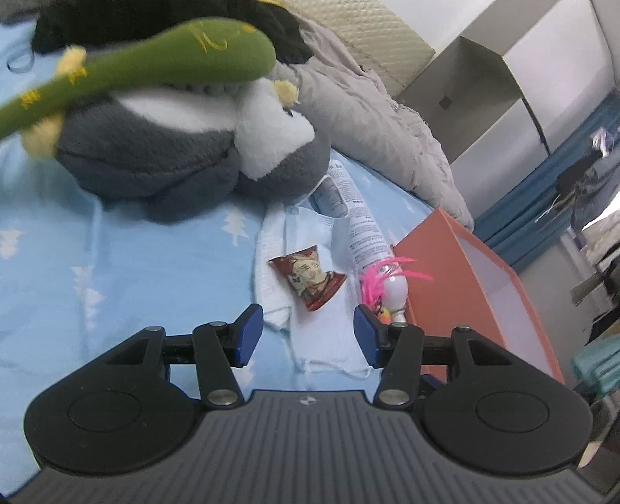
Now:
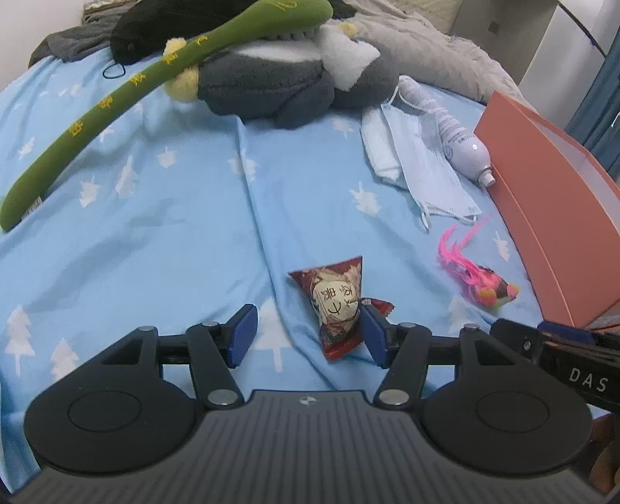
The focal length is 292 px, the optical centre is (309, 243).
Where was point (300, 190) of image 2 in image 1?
hidden
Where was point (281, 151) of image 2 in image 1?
[143, 264]
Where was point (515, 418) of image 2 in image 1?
on the gripper
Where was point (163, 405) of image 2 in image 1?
on the gripper
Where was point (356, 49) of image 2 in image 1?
[285, 126]
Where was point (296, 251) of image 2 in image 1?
hidden
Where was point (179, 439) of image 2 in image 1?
on the gripper
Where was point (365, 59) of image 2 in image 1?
[293, 143]
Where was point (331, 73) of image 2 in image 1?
[240, 152]
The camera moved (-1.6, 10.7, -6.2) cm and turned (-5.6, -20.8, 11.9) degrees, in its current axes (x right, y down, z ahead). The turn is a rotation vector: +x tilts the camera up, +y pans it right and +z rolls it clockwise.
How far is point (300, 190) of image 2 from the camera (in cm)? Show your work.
In image 1: hidden, so can't triangulate
Depth by eye ≈ 25.4 cm
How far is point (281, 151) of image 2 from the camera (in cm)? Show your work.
In image 1: (143, 264)
Lens distortion: too large to triangulate
Depth by eye ≈ 28.6 cm
